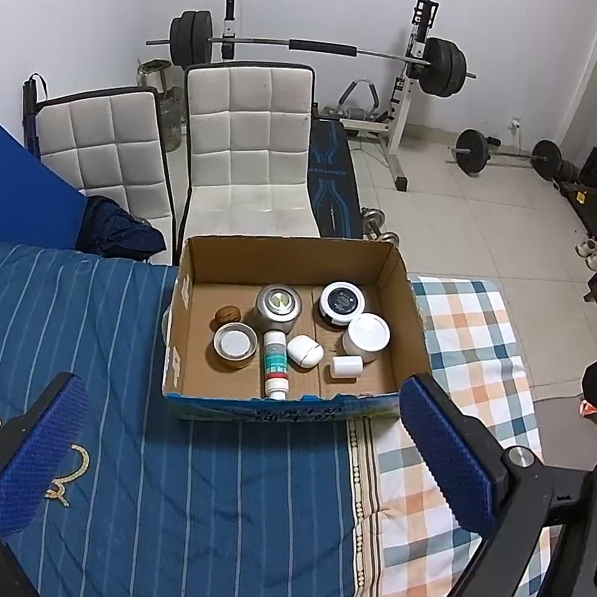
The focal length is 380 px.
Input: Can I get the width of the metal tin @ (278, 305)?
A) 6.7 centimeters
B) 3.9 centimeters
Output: A
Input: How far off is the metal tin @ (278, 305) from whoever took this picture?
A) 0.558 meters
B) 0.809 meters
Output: A
